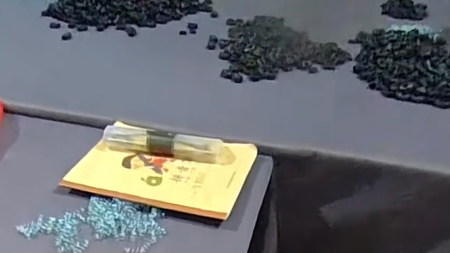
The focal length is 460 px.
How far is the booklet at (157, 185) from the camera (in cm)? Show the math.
Edges: (61, 179), (245, 182)
True size ≈ 23.0 cm
Apparent size = √((245 - 61)² + (182 - 179)²) = 184 px
Depth = focal length · true size / apparent size = 460 · 23.0 / 184 = 57.5 cm
